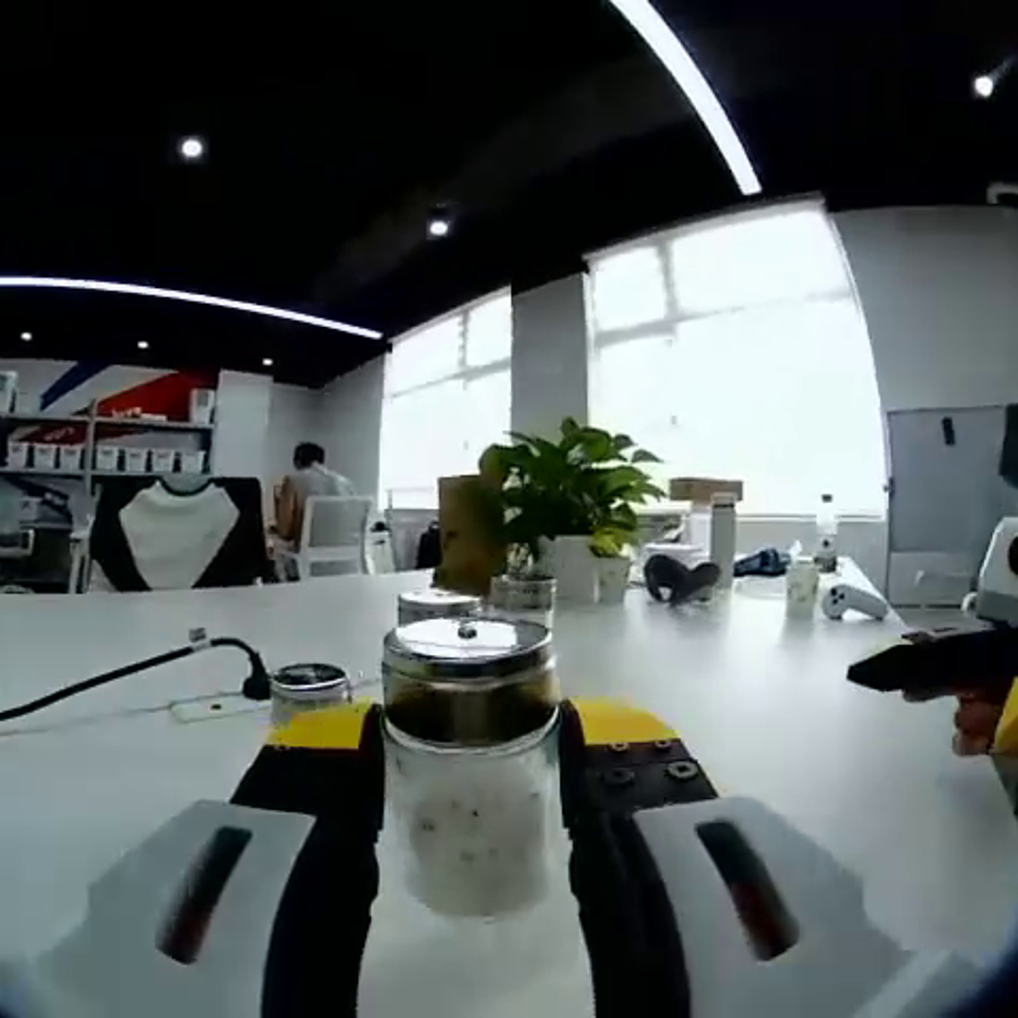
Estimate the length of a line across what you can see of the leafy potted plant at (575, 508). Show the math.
Actual span ≈ 34.7 cm
Edges: (481, 463), (632, 536)
Span in the image = √((632 − 481)² + (536 − 463)²) = 168 px
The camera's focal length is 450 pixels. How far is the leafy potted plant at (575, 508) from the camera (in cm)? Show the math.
Depth = focal length × actual span / span in the image = 450 × 34.7 / 168 = 92.9 cm
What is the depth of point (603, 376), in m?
2.607
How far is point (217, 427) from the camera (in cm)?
428.6
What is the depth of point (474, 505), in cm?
92.4
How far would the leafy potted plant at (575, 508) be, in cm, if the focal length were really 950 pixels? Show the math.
Depth = focal length × actual span / span in the image = 950 × 34.7 / 168 = 196.2 cm
